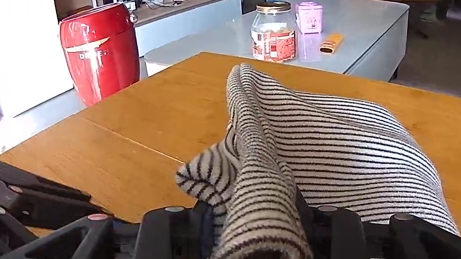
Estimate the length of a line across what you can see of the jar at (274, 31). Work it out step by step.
Physical size ≈ 10.7 cm
Edge pixels: (251, 31), (296, 31)
Size in the image = 296 - 251 = 45 px
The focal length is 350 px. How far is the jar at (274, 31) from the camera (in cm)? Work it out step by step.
Distance from the camera = focal length × physical size / size in the image = 350 × 10.7 / 45 = 83.2 cm
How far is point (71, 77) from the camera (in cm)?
101.8
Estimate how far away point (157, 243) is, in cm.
7.7
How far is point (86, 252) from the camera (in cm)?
7.0
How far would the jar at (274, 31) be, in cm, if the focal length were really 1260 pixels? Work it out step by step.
Distance from the camera = focal length × physical size / size in the image = 1260 × 10.7 / 45 = 299.6 cm
